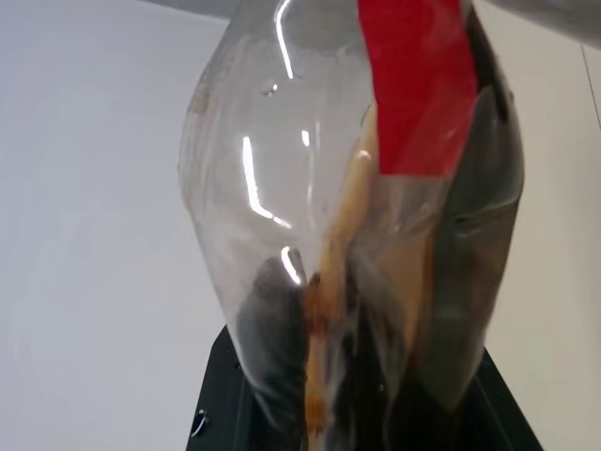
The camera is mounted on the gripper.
How far away from the viewer does point (246, 416) sit? A rough figure will do. Tell me briefly.
Answer: 6 cm from the camera.
I need to know: is point (211, 413) over 11 cm from the camera?
Answer: No.
Depth estimate for point (248, 408), please. A rough figure will do. Tell me briefly.
Answer: Approximately 6 cm.
i need the depth for point (257, 407)
A rough figure will do. Answer in a sentence.
Answer: Its depth is about 6 cm.
